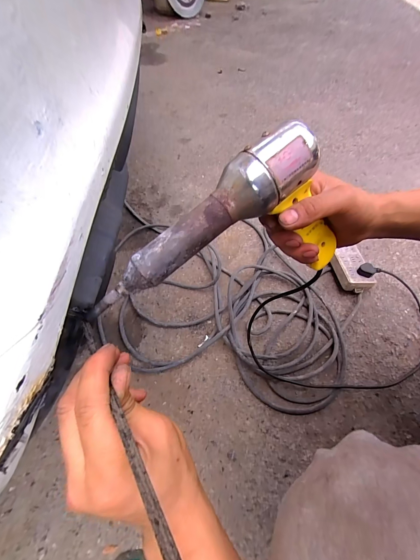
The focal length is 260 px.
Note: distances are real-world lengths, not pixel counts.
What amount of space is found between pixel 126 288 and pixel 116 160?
0.755 ft

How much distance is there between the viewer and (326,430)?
469 millimetres

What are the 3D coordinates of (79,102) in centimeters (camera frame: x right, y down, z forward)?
(-9.3, -12.8, 19.4)

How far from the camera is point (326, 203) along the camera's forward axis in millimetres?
223

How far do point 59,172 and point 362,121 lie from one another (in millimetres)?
1206

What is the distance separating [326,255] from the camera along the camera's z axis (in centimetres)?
27.9

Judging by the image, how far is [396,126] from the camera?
0.937 m

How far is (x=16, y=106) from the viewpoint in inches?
5.64

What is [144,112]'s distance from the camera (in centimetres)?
112.3

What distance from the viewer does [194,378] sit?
21.35 inches

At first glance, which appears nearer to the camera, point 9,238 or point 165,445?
point 9,238

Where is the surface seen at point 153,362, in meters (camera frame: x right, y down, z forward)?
(-0.118, 0.175, 0.564)

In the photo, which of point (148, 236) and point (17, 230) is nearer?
point (17, 230)

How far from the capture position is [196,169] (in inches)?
35.86

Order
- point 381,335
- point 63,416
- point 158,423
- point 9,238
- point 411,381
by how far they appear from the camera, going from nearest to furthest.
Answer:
point 9,238 < point 63,416 < point 158,423 < point 411,381 < point 381,335

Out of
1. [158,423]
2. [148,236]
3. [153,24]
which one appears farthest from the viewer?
[153,24]

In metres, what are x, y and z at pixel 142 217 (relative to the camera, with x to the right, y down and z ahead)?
(-0.201, -0.190, 0.802)

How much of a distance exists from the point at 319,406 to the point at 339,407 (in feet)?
0.134

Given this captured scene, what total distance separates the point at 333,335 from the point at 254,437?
25.7cm

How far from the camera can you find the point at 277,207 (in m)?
0.234

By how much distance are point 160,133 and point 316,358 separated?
38.53 inches

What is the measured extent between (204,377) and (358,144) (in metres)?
0.970
